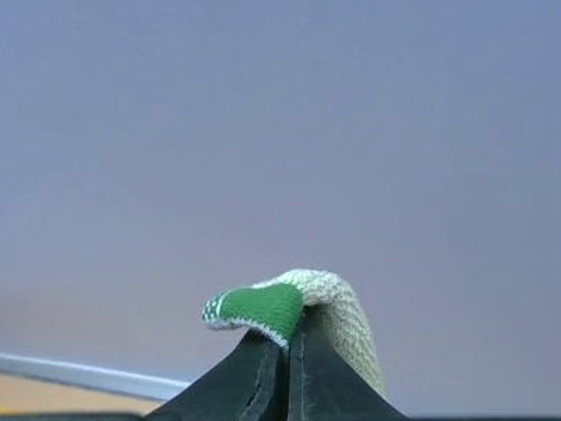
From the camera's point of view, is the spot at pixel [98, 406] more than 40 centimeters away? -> yes
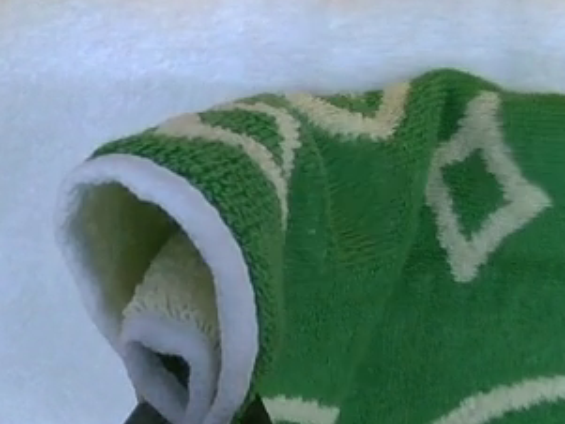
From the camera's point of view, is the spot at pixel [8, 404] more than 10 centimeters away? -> yes
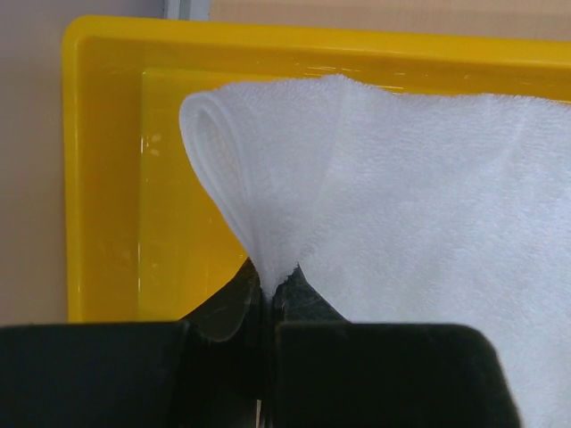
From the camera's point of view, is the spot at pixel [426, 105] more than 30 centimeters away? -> no
